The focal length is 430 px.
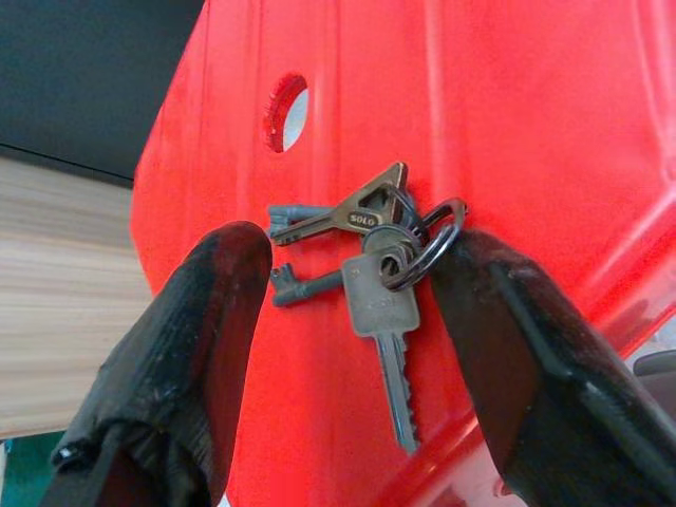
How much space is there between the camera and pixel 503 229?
94mm

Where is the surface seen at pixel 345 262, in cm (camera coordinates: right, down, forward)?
(0.3, 0.4, 10.9)

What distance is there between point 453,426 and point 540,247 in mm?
43

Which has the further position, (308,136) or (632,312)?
(308,136)

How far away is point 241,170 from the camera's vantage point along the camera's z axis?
17.7cm

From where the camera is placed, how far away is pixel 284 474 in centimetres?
12.3

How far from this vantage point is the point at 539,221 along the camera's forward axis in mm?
89

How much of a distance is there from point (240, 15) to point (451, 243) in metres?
0.166

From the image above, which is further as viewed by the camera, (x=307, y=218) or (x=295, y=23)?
(x=295, y=23)

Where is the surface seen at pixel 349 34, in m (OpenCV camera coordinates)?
(0.005, -0.071, 0.140)

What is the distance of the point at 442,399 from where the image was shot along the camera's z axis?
9.6 centimetres

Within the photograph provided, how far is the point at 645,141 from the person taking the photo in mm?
78

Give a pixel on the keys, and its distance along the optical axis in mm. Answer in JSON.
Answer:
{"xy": [375, 259], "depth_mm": 103}

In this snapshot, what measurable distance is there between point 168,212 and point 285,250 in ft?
0.394

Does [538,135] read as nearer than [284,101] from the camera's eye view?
Yes

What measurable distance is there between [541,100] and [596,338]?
0.190ft

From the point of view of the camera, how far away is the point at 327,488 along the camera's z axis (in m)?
0.112

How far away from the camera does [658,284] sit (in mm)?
76
